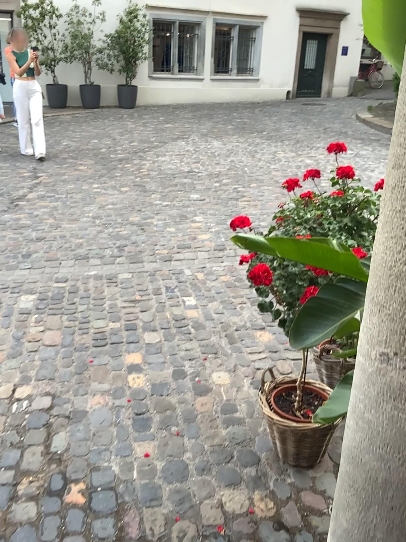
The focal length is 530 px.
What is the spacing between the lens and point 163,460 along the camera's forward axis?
2154 mm

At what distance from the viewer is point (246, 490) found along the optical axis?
2.00m

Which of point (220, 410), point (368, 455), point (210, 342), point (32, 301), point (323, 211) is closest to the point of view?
point (368, 455)

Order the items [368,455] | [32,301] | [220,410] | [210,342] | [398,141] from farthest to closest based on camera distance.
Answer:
[32,301], [210,342], [220,410], [368,455], [398,141]

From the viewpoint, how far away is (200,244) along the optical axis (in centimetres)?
448

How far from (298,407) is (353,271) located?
1005 mm

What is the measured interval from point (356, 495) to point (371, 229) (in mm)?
1152

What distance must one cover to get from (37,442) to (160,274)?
6.20 ft

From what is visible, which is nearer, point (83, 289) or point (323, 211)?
point (323, 211)

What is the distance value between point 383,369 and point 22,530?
144 cm

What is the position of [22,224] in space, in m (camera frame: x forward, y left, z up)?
(4.95, 1.68, 0.44)

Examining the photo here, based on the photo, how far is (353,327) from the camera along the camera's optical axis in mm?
1722

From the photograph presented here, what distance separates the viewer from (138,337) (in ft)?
10.2

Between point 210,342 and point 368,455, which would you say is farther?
point 210,342

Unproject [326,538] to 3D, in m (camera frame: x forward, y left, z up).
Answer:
(1.17, -0.26, -0.57)

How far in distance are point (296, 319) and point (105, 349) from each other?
1747 mm

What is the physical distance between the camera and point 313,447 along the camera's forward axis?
207cm

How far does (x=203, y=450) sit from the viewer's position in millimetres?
2211

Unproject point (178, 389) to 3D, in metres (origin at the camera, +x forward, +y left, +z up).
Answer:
(2.61, 0.12, -0.58)

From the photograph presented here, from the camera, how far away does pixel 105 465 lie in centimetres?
211

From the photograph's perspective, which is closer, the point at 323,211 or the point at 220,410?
the point at 323,211

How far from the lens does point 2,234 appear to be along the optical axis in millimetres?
4712

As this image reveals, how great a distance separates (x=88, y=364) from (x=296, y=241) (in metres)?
1.79
